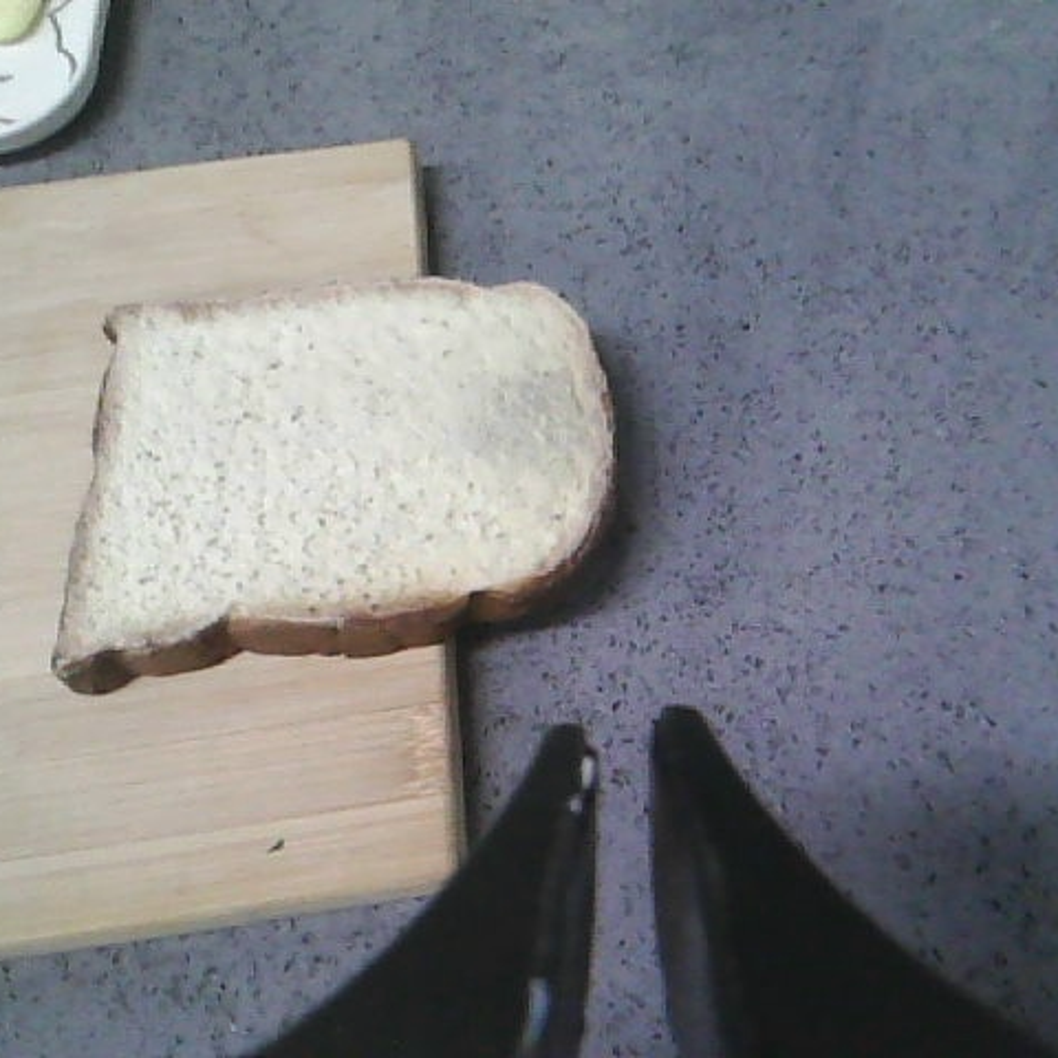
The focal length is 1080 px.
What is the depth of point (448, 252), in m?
0.364
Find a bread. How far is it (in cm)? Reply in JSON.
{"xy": [336, 472], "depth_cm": 28.3}
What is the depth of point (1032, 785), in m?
0.268
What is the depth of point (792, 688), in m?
0.283
